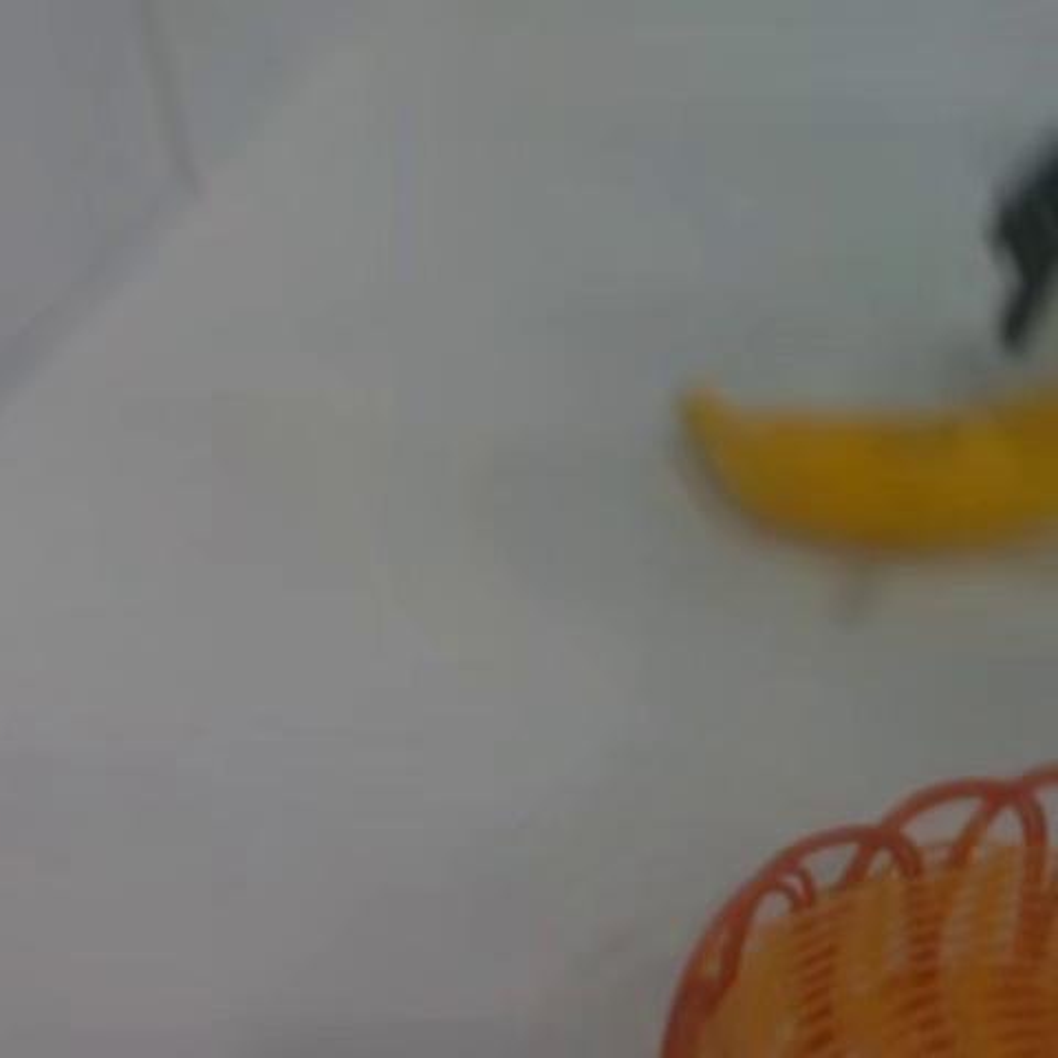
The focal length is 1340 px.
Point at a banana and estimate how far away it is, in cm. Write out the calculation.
Position in the image: (882, 472)
Edges: (868, 417), (870, 547)
Size in pixels = sqrt((870 - 868)^2 + (547 - 417)^2) = 130 px
Actual size: about 4.1 cm
Distance = focal length * actual size / size in pixels = 1340 * 4.1 / 130 = 42.3 cm
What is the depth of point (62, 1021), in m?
0.34
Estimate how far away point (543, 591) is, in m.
0.41
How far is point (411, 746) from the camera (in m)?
0.38
